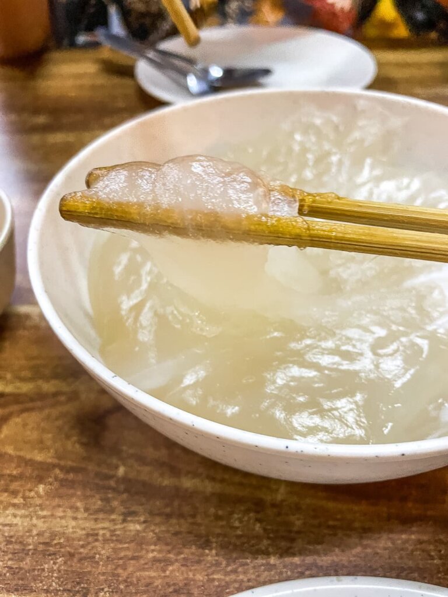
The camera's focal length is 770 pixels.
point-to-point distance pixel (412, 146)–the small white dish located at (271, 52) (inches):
7.0
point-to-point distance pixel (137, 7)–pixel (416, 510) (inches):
15.4
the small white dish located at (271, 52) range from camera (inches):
20.9
